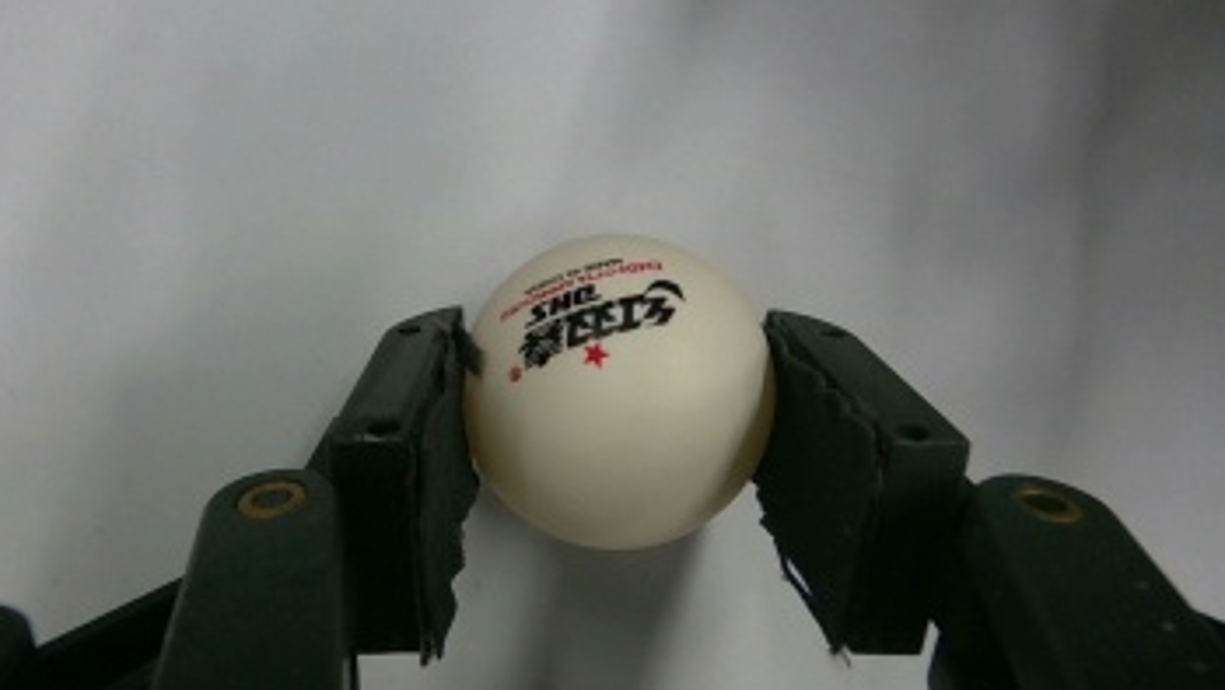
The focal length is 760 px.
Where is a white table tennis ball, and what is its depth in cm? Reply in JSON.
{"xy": [617, 390], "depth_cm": 7.1}
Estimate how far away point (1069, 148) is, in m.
0.140
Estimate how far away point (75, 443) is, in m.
0.115
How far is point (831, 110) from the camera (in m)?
0.139
